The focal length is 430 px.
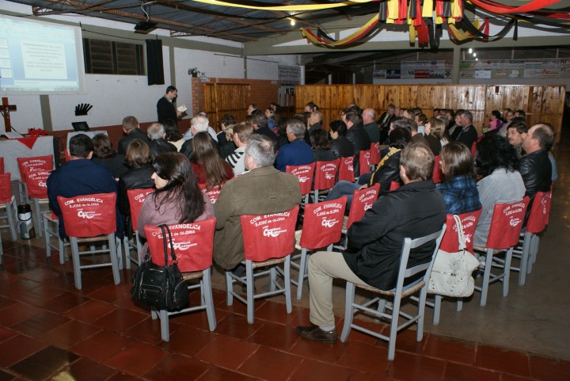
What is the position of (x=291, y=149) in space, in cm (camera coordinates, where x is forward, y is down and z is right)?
(480, -46, 8)

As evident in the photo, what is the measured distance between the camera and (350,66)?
21922 millimetres

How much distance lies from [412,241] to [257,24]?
32.2 ft

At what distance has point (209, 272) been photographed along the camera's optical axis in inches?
113

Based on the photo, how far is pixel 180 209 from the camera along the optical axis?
273cm

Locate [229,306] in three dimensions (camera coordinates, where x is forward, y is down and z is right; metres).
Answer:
(3.29, 0.88, -0.42)

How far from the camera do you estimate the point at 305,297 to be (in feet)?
11.4

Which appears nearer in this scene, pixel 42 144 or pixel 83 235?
pixel 83 235

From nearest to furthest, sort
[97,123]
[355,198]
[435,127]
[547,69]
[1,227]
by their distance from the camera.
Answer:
[355,198] → [1,227] → [435,127] → [97,123] → [547,69]

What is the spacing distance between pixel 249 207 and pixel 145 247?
742 millimetres

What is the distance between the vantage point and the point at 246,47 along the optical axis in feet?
44.7

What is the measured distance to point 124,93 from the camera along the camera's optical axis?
9.62 meters

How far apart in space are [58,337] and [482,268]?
3241mm

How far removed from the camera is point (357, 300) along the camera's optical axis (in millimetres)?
3367

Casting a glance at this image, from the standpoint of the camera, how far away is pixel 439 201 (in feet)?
8.21

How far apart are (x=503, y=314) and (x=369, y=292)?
0.99m

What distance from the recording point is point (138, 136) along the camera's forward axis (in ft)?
16.8

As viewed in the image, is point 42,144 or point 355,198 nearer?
point 355,198

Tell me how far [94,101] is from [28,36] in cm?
171

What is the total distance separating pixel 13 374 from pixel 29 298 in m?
1.01

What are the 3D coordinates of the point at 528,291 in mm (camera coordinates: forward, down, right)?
(3596, 847, 2034)

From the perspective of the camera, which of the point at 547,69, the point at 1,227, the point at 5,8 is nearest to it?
the point at 1,227

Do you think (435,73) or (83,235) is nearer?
(83,235)
